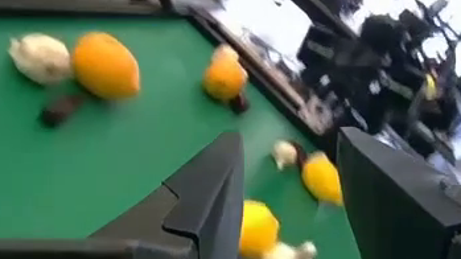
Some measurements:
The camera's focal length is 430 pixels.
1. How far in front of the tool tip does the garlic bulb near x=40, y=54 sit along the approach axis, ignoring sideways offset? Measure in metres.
0.266
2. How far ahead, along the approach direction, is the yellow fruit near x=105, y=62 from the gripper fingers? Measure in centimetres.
30.1
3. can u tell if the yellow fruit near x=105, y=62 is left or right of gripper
left
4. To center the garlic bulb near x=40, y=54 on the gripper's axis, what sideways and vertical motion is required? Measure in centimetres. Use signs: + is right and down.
-19.6, 5.4
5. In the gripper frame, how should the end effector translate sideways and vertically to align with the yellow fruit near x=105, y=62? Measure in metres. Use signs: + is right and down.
-0.151, 0.073
